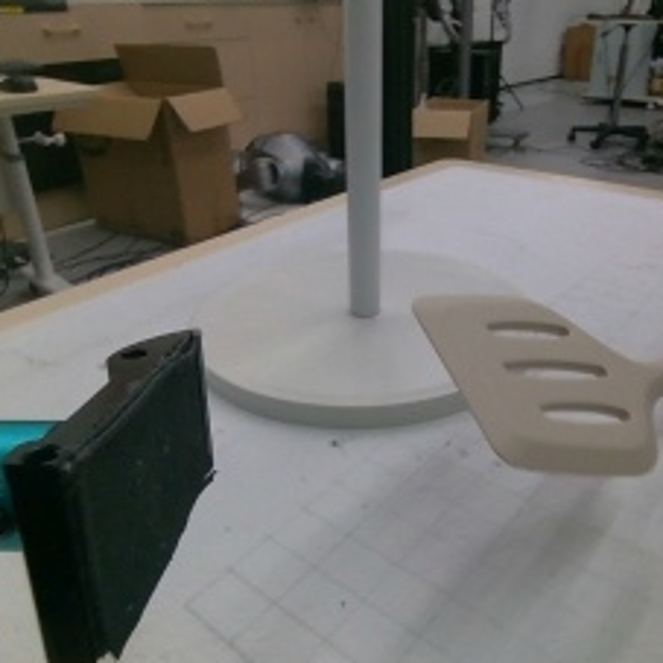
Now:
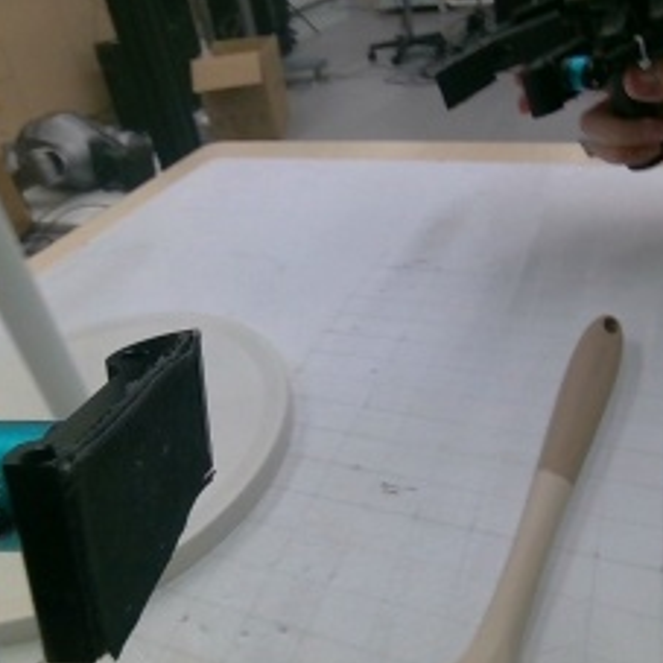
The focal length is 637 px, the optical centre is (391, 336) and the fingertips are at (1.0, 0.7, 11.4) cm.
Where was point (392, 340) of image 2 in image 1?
[624, 313]
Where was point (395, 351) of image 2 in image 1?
[627, 321]
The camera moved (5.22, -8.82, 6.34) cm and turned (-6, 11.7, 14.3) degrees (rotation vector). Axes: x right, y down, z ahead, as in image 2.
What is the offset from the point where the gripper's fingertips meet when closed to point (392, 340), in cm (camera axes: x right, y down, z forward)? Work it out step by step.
Same point in image 1: (624, 313)
Lens distortion: small
Without the rotation = (624, 313) rotated by (6, -11.7, -14.3) degrees = (468, 210)
Disparity in y = 210 − 340 = -130 px
Pixels from centre = 210 − 336 = -126 px
Depth = (focal length × move down − pixels from centre × move ahead) ÷ disparity = (637 × (-8.82) − (-126) × 6.34) ÷ (-130) = (-5618.34 − (-798.84)) ÷ (-130) = -4819.5 ÷ (-130) = 37.1 cm
Right of the camera = (x − centre x) × depth ÷ focal length = (392 − 391) × 37.1 ÷ 637 = 0.1 cm
Down from the camera = (y − centre y) × depth ÷ focal length = (340 − 336) × 37.1 ÷ 637 = 0.2 cm
Offset = (right, down, depth) − fingertips = (0.1, 0.2, 37.1) − (1.0, 0.7, 11.4) = (-0.9, -0.5, 25.7) cm
Between the fingers? no
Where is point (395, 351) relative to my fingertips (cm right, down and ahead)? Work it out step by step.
Same point in image 1: (627, 321)
Lens distortion: small
Without the rotation = (627, 321) rotated by (6, -11.7, -14.3) degrees = (472, 217)
Disparity in y = 217 − 351 = -134 px
Pixels from centre = 217 − 336 = -119 px
Depth = (focal length × move down − pixels from centre × move ahead) ÷ disparity = (637 × (-8.82) − (-119) × 6.34) ÷ (-134) = (-5618.34 − (-754.46)) ÷ (-134) = -4863.88 ÷ (-134) = 36.3 cm
Right of the camera = (x − centre x) × depth ÷ focal length = (395 − 391) × 36.3 ÷ 637 = 0.2 cm
Down from the camera = (y − centre y) × depth ÷ focal length = (351 − 336) × 36.3 ÷ 637 = 0.9 cm
Offset = (right, down, depth) − fingertips = (0.2, 0.9, 36.3) − (1.0, 0.7, 11.4) = (-0.8, 0.2, 24.9) cm
Between the fingers? no
